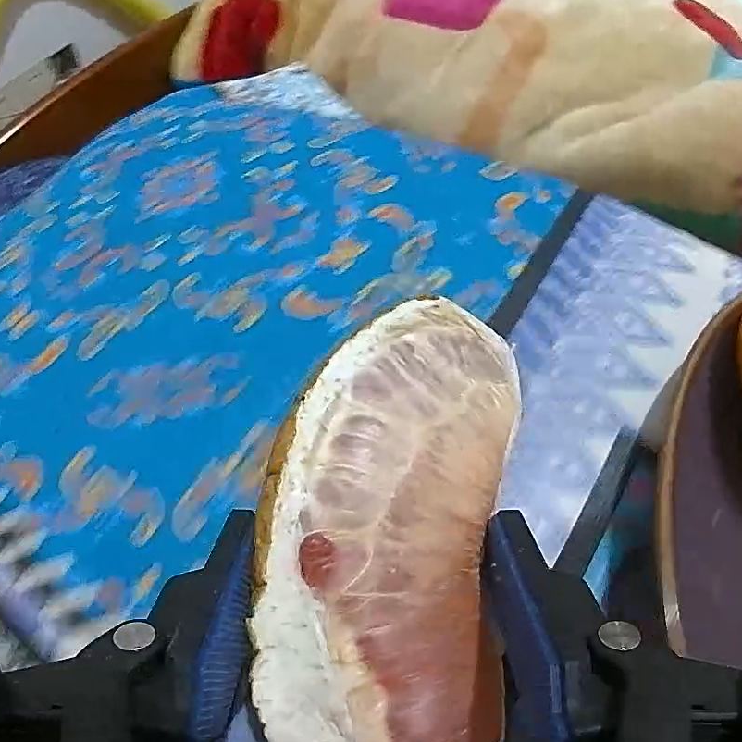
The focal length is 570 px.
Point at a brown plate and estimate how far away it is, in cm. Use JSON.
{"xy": [712, 515], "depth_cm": 11.1}
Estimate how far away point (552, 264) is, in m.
0.17
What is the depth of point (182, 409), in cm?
14.5
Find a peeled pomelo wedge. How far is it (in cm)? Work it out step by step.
Position in the image: (397, 480)
Edge pixels: (256, 538), (480, 551)
Apparent size = √((480 − 256)² + (551 − 538)²) = 224 px
True size ≈ 4.4 cm
Depth = focal length × true size ÷ apparent size = 570 × 4.4 ÷ 224 = 11.2 cm
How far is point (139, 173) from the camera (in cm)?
20.7
